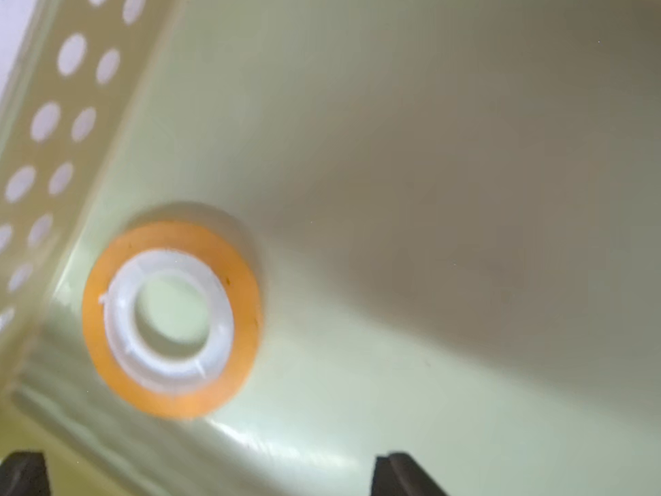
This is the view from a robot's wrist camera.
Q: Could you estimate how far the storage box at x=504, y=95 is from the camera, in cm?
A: 12.5
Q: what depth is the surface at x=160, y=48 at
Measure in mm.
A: 118
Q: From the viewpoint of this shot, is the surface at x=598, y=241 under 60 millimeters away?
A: no
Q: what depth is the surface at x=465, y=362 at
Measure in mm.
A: 139
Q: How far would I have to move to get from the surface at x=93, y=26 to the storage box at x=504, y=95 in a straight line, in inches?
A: 3.9
